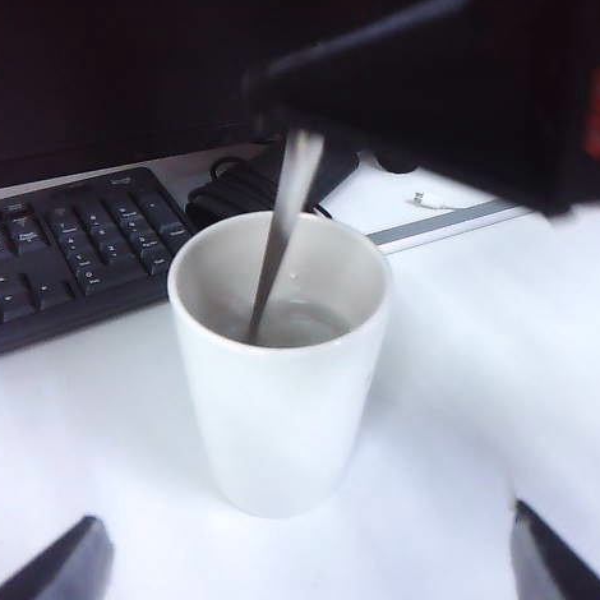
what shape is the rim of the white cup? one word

round

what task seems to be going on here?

Liquid is being poured from a dark container into a white cup.

Give your best guess for how wide the cup seen at x=280, y=358 is. Use m. Reply in plain English.

The breadth of the cup seen at x=280, y=358 is about 0.073 m.

Give me the depth of the keyboard seen at x=59, y=255. Use m. Reply in plain English.

The keyboard seen at x=59, y=255 lies at roughly 0.344 m from the camera.

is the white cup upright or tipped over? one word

upright

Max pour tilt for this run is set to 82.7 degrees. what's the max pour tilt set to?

82.7 degrees

Work out how long the cup seen at x=280, y=358 is. Use m. Reply in plain English.

A ruler laid along the cup seen at x=280, y=358 would read about 0.134 m.

